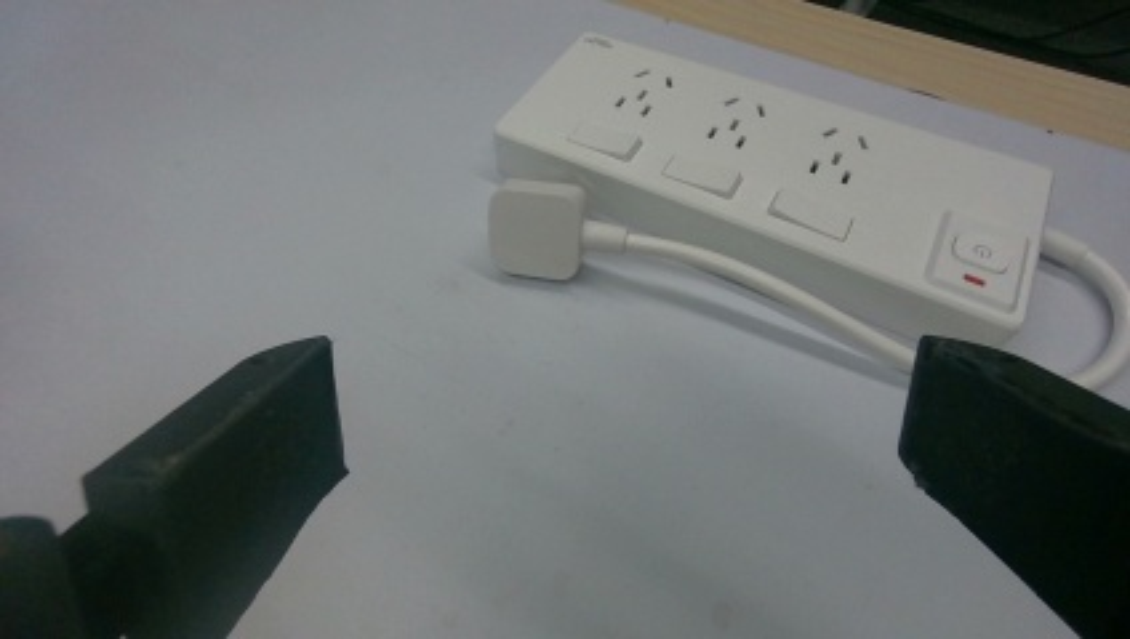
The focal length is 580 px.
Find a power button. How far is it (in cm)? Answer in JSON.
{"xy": [982, 251], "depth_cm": 20.2}
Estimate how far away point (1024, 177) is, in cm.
22.3
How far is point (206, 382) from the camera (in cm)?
21.6
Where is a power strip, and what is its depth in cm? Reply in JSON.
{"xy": [888, 216], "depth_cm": 21.5}
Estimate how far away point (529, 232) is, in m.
0.221
